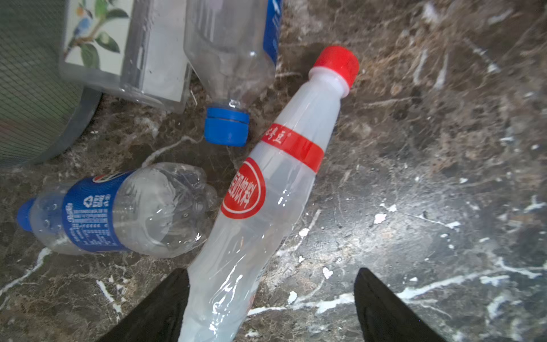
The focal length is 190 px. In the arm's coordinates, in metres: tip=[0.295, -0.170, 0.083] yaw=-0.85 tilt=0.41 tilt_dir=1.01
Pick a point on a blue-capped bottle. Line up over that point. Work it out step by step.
Blue-capped bottle: at (231, 59)
Going straight down, the gripper lands at: (274, 254)
Error right in the picture ≈ -0.023 m
Error up in the picture ≈ 0.110 m
Picture right, in the arm's axes = (cos(yaw), sin(yaw)) = (cos(-0.85), sin(-0.85)) = (0.660, -0.751)
Picture up, in the arm's axes = (-sin(yaw), cos(yaw)) = (0.751, 0.660)
Move = error right · picture right + error up · picture up = -0.023 · (0.660, -0.751) + 0.110 · (0.751, 0.660) = (0.067, 0.090) m
Target = tip + move = (0.295, -0.170) + (0.067, 0.090) = (0.362, -0.080) m
Length of the move = √(0.067² + 0.090²) = 0.112 m
Lined up before the move (within 0.02 m)? 0.112 ≥ 0.02, so no
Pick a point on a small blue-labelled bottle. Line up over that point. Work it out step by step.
Small blue-labelled bottle: at (118, 210)
Going straight down, the gripper lands at: (274, 254)
Error right in the picture ≈ -0.095 m
Error up in the picture ≈ 0.028 m
Picture right, in the arm's axes = (cos(yaw), sin(yaw)) = (cos(-0.85), sin(-0.85)) = (0.660, -0.751)
Picture up, in the arm's axes = (-sin(yaw), cos(yaw)) = (0.751, 0.660)
Move = error right · picture right + error up · picture up = -0.095 · (0.660, -0.751) + 0.028 · (0.751, 0.660) = (-0.042, 0.090) m
Target = tip + move = (0.295, -0.170) + (-0.042, 0.090) = (0.253, -0.080) m
Length of the move = √((-0.042)² + 0.090²) = 0.099 m
Lined up before the move (within 0.02 m)? 0.099 ≥ 0.02, so no
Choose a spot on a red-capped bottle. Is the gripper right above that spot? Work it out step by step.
Red-capped bottle: at (266, 192)
Going straight down, the gripper lands at: (274, 254)
Error right in the picture ≈ -0.004 m
Error up in the picture ≈ 0.038 m
Picture right, in the arm's axes = (cos(yaw), sin(yaw)) = (cos(-0.85), sin(-0.85)) = (0.660, -0.751)
Picture up, in the arm's axes = (-sin(yaw), cos(yaw)) = (0.751, 0.660)
Move = error right · picture right + error up · picture up = -0.004 · (0.660, -0.751) + 0.038 · (0.751, 0.660) = (0.026, 0.028) m
Target = tip + move = (0.295, -0.170) + (0.026, 0.028) = (0.321, -0.142) m
Length of the move = √(0.026² + 0.028²) = 0.038 m
Lined up (within 0.02 m)? 0.038 ≥ 0.02, so no
